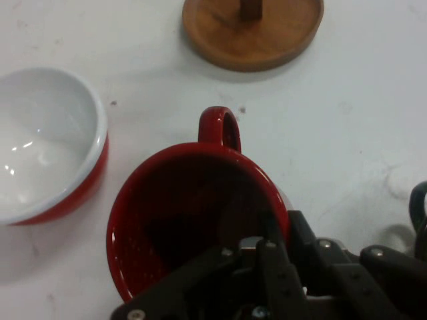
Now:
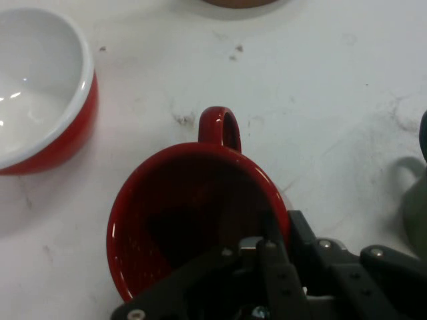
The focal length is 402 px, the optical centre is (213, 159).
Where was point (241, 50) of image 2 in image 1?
[244, 111]
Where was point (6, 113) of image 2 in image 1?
[18, 162]
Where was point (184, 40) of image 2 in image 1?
[191, 99]
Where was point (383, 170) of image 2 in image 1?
[376, 236]
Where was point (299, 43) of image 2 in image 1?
[299, 108]
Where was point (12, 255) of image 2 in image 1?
[16, 303]
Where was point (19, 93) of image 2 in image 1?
[31, 142]
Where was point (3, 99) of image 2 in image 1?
[15, 148]
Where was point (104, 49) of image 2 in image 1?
[115, 103]
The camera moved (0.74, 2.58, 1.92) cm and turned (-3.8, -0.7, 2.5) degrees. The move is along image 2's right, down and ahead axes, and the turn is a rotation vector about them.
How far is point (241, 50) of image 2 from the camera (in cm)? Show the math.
In image 1: (244, 111)
Lens distortion: small
With the camera's turn undone = (244, 111) rotated by (3.8, 0.7, -2.5) degrees = (247, 82)
Parallax in y = 82 - 50 = 32 px
Pixels from centre = 82 - 159 = -77 px
Depth = (focal length × move down - pixels from centre × move ahead) / parallax = (402 × 2.58 - (-77) × 1.92) / 32 = (1037.16 - (-147.84)) / 32 = 1185 / 32 = 37.0 cm
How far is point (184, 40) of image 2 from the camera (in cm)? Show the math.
In image 1: (191, 99)
Lens distortion: small
With the camera's turn undone = (191, 99) rotated by (3.8, 0.7, -2.5) degrees = (192, 72)
Parallax in y = 72 - 40 = 32 px
Pixels from centre = 72 - 159 = -87 px
Depth = (focal length × move down - pixels from centre × move ahead) / parallax = (402 × 2.58 - (-87) × 1.92) / 32 = (1037.16 - (-167.04)) / 32 = 1204.2 / 32 = 37.6 cm
